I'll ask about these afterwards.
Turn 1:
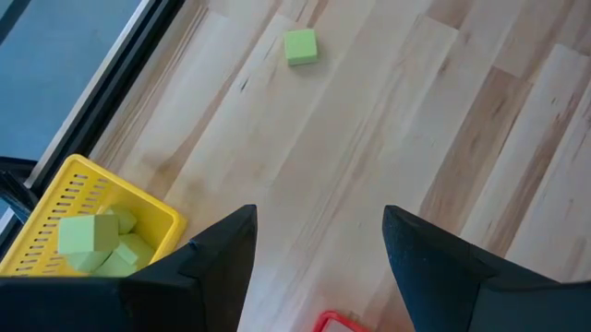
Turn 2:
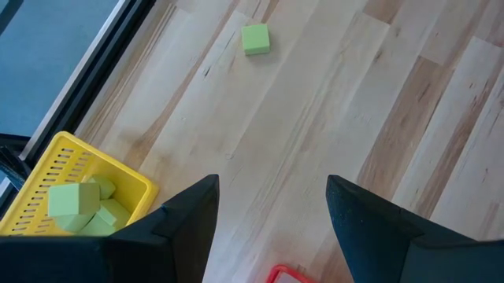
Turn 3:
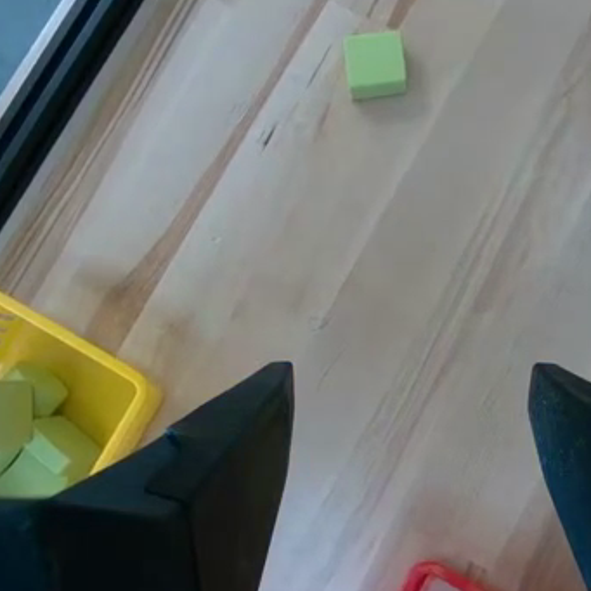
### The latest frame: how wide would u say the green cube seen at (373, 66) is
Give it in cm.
About 3 cm across.

